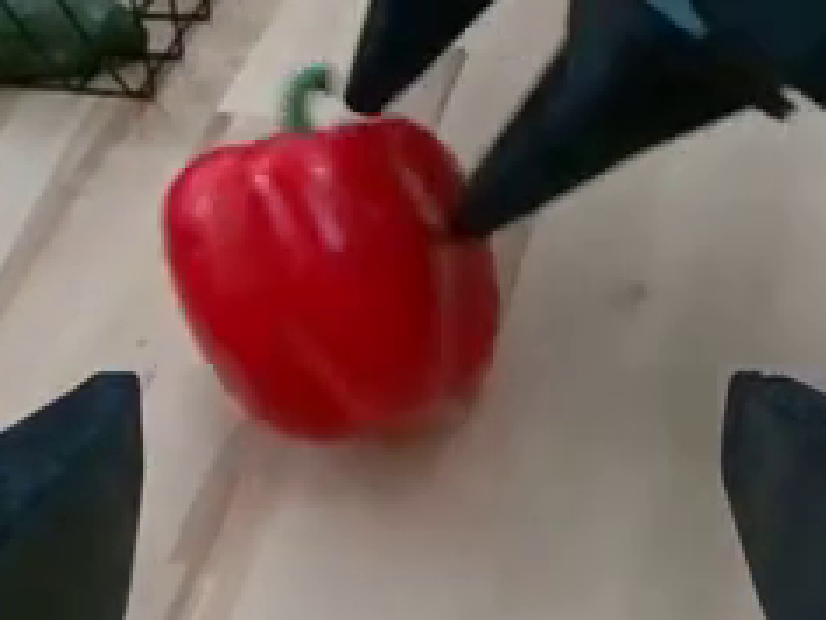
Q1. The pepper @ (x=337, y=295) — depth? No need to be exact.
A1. Estimated at 27 cm.

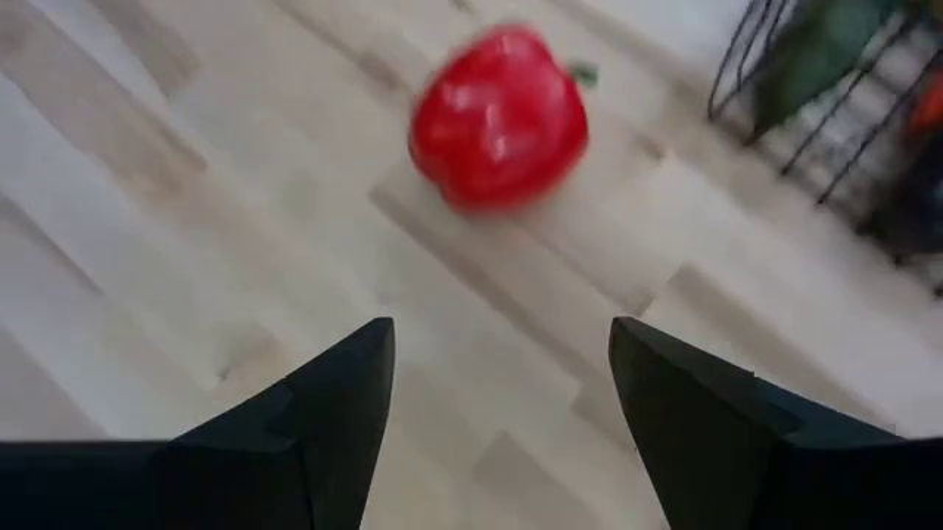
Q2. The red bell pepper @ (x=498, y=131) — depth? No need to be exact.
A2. Estimated at 20 cm.

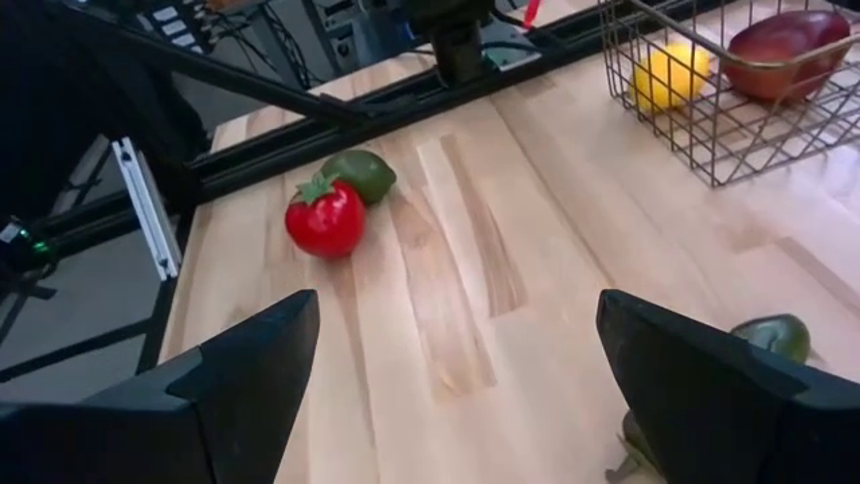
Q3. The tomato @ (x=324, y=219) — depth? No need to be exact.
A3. Estimated at 36 cm.

